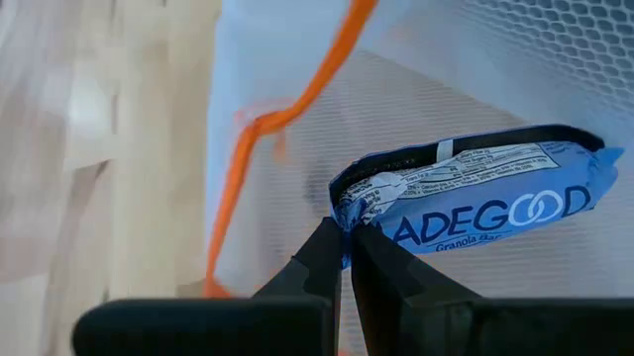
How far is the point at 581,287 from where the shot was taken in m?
0.156

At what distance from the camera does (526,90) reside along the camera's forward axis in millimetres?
194

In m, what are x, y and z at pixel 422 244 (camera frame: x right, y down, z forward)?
(0.035, 0.022, 0.105)

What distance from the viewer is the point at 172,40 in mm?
272

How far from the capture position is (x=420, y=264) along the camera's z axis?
2.79 inches

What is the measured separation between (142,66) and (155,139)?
0.077 metres

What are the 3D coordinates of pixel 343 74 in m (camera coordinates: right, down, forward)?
(0.019, -0.075, 0.229)

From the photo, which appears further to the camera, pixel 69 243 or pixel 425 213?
pixel 69 243

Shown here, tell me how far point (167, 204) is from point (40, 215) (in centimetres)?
9.9

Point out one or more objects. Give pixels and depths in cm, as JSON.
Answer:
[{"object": "blue granola bar wrapper", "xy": [475, 202], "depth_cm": 10.5}]

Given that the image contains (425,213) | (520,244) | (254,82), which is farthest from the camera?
(254,82)

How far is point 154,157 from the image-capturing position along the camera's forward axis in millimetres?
228

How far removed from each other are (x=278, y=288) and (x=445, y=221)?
0.066 meters

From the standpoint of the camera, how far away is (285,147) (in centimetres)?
21.5

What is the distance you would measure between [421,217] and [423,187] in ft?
0.035

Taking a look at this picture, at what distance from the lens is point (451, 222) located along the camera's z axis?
0.104 m

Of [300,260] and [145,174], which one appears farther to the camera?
[145,174]

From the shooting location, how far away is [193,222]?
0.204 metres
